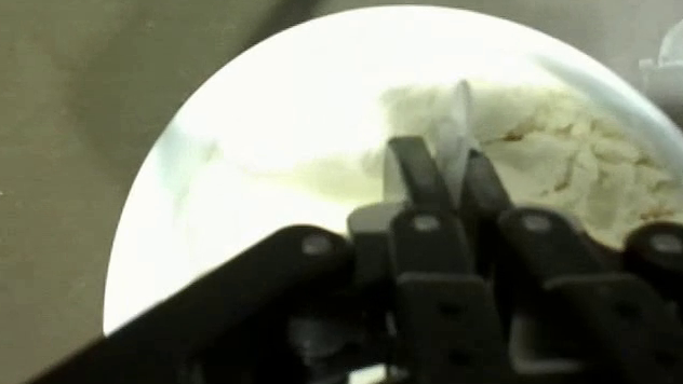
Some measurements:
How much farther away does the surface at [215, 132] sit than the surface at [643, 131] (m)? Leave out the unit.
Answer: 0.041
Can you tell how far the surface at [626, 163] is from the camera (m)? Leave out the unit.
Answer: 0.177
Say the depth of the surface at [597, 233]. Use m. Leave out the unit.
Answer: 0.181
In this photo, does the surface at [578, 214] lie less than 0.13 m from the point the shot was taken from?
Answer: no
